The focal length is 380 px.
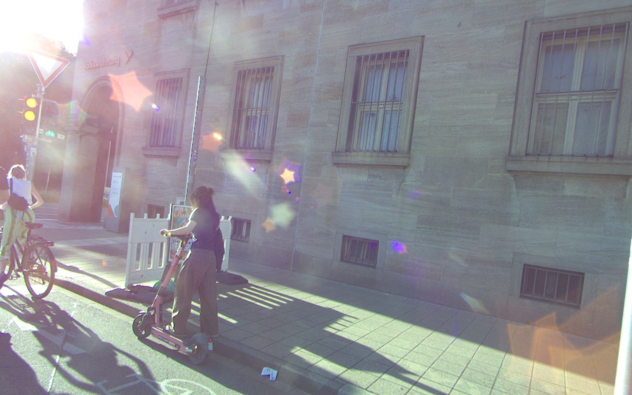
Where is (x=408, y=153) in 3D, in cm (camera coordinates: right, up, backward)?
(175, 80, -712)

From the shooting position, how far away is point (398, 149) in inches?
301

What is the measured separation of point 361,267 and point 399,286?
845mm

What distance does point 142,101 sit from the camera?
39.5ft

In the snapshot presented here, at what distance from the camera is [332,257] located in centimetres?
780

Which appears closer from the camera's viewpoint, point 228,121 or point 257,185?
point 257,185

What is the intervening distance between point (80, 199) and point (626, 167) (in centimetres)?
1576

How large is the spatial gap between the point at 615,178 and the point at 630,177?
0.18 meters

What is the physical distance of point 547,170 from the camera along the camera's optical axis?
19.0 feet

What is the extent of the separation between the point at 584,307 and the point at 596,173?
6.33 ft

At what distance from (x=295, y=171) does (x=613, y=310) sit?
20.2ft

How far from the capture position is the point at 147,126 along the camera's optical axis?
1169 centimetres

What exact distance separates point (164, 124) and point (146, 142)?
38.7 inches

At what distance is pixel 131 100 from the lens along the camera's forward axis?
1238 cm

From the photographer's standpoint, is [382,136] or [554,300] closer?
[554,300]

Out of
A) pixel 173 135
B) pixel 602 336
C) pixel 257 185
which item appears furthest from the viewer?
pixel 173 135

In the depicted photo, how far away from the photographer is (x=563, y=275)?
571 cm

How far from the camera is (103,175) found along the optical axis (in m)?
14.9

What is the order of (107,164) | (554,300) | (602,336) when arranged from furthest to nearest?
(107,164)
(554,300)
(602,336)

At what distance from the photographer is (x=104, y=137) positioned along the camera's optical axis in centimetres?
1473

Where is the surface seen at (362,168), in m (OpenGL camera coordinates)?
(0.94, 0.56, -7.67)

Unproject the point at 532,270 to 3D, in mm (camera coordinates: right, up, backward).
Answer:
(3522, -1139, -5978)
